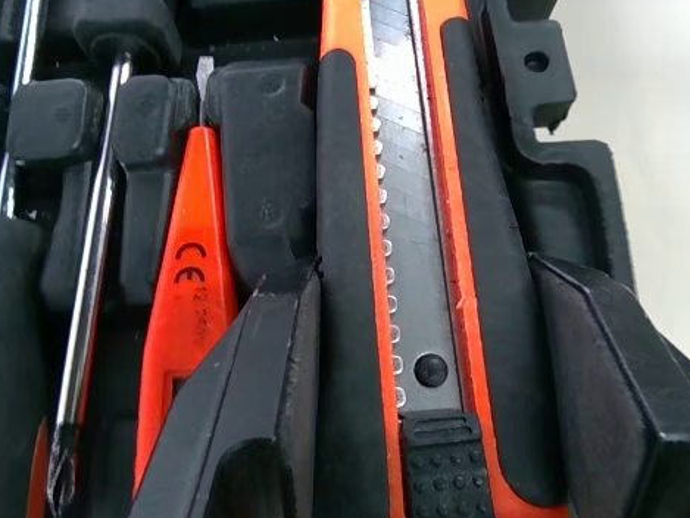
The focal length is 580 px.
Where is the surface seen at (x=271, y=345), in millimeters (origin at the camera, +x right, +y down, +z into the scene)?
(-9, 10, 71)

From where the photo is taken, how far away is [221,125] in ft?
0.379

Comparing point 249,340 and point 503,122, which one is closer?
point 249,340

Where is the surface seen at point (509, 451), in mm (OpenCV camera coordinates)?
(23, 27, 80)

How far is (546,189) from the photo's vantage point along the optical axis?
10.5 centimetres

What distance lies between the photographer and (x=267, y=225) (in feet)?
0.354

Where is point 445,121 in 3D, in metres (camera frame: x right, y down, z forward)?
(0.018, -0.024, 0.102)

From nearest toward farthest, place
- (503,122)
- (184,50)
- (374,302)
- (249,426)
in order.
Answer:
(249,426), (374,302), (503,122), (184,50)

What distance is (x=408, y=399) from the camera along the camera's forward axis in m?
0.087

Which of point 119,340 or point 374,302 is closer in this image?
point 374,302

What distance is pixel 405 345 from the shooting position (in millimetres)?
90

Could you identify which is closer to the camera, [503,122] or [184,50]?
[503,122]

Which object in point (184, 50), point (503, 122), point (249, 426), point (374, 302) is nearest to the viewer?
point (249, 426)

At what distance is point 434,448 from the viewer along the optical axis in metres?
0.080

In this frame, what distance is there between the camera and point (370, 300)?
0.088 m

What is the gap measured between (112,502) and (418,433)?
0.185 feet

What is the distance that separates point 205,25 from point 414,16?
0.173 ft

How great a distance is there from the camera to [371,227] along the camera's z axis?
0.092 m

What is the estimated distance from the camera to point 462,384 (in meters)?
0.086

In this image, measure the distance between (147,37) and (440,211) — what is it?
0.077m

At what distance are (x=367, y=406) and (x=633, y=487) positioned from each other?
3.5 cm

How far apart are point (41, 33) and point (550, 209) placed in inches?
4.72
